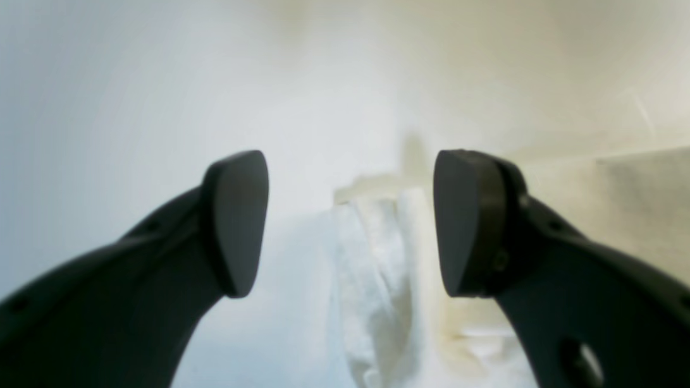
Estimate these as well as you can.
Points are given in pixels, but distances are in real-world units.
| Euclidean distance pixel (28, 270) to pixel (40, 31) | 173 mm |
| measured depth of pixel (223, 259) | 85 mm |
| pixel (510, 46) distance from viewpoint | 168 mm |
